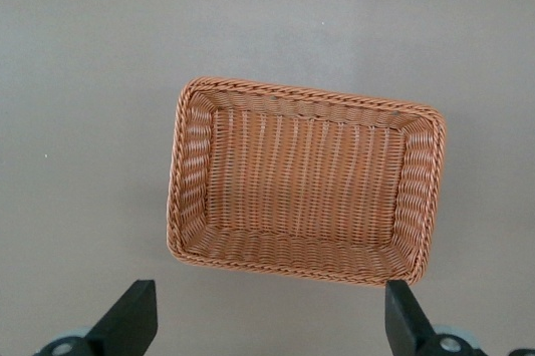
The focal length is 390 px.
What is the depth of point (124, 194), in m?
0.563
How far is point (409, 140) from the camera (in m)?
0.545
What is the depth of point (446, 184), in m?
0.565
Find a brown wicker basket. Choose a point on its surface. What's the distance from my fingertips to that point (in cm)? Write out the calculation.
Where the fingertips would meet: at (271, 288), depth ≈ 16.4 cm
Brown wicker basket: at (309, 183), depth ≈ 55.7 cm
Forward = object depth - fingertip depth = 55.7 - 16.4 = 39.3 cm
Right of the fingertips ≈ 3.0 cm
Down from the fingertips ≈ -0.3 cm
Straight-line distance = √(forward² + right² + down²) = √(39.3² + 3.0² + (-0.3)²) = 39.4 cm
